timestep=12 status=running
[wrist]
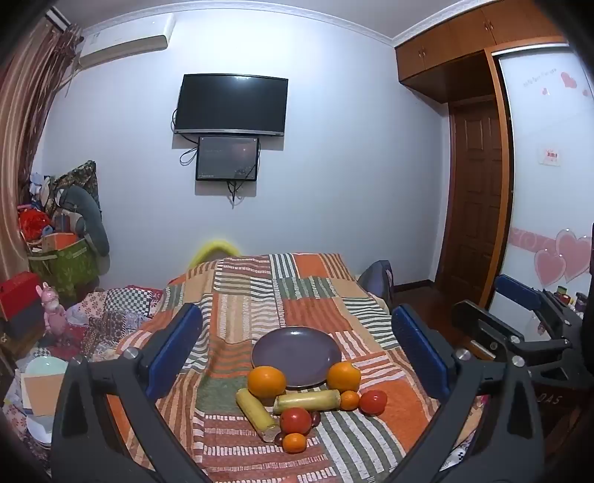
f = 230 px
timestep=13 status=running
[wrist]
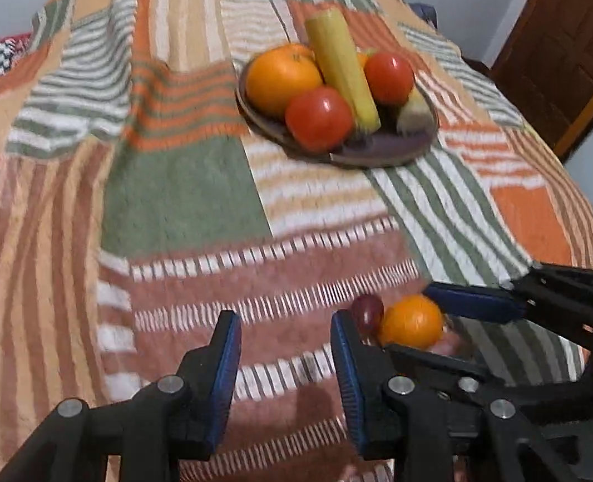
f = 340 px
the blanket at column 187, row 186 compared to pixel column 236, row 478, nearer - Pixel column 236, row 478.
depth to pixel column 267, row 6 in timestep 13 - 0.4m.
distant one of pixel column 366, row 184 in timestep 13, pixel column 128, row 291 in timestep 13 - Pixel column 366, row 184 in timestep 13.
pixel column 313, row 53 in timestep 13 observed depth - 0.3m.
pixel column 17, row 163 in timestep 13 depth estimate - 0.2m.
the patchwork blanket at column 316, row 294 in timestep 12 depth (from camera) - 0.7m.
